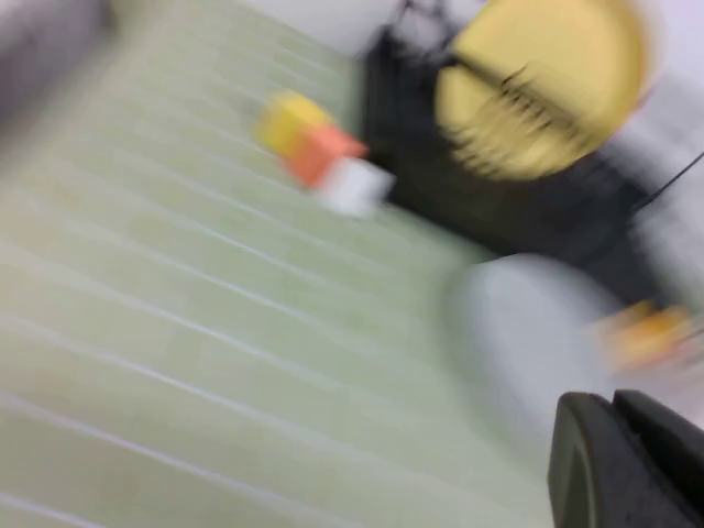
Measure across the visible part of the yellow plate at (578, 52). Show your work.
Actual span ~ 19.0 cm
Opposite edges: (438, 89), (640, 89)
Span in the image = 640 - 438 = 202 px
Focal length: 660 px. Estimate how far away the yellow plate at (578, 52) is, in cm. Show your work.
Distance = focal length * actual span / span in the image = 660 * 19.0 / 202 = 62.1 cm
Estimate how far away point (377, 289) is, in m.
0.46
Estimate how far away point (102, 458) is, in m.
0.27
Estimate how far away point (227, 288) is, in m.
0.38
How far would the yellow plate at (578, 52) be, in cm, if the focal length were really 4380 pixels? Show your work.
Distance = focal length * actual span / span in the image = 4380 * 19.0 / 202 = 412.0 cm
